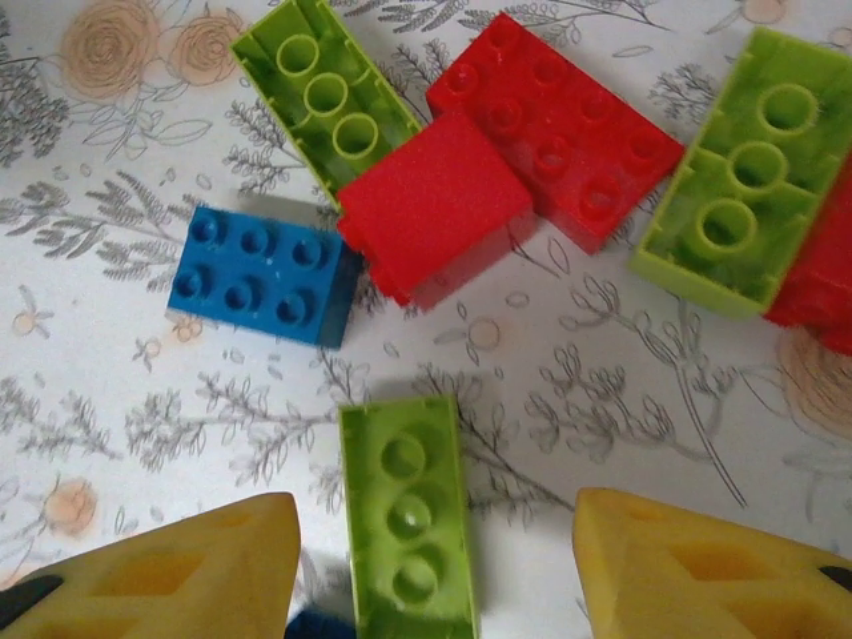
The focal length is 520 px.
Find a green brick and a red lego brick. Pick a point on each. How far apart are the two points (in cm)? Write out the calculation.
Green brick: pixel (738, 209), depth ≈ 12.2 cm
Red lego brick: pixel (587, 156), depth ≈ 13.3 cm
Difference in the image plane ≈ 3.6 cm
Depth difference = 13.3 − 12.2 = 1.1 cm
Distance = √(difference in the image plane² + depth difference²) = √(3.6² + 1.1²) = 3.8 cm
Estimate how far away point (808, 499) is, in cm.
13.1
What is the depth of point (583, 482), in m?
0.14
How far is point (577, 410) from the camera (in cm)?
14.4
